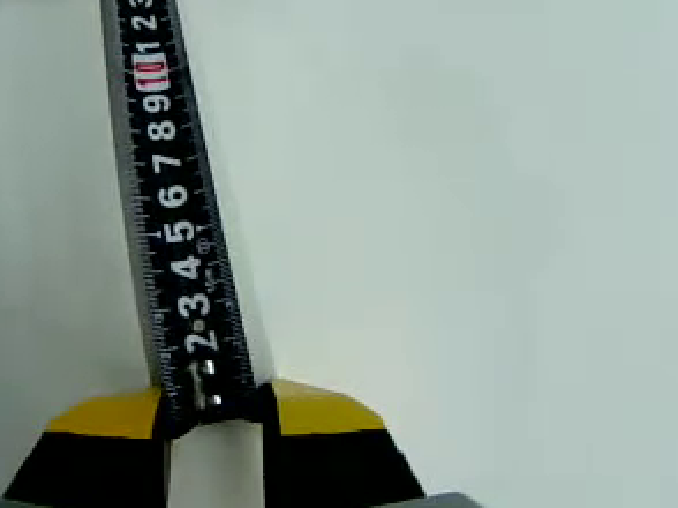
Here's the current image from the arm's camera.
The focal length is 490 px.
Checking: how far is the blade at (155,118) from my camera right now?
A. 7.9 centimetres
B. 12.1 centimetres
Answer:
B. 12.1 centimetres
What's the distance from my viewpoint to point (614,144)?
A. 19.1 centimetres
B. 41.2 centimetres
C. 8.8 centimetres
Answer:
A. 19.1 centimetres
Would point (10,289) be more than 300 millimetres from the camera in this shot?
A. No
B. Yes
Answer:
A. No
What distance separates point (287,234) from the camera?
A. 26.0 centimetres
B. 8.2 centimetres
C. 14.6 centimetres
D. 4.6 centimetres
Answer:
C. 14.6 centimetres
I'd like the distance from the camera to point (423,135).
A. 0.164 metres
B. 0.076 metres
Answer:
A. 0.164 metres
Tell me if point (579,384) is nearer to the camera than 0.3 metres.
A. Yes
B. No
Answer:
A. Yes
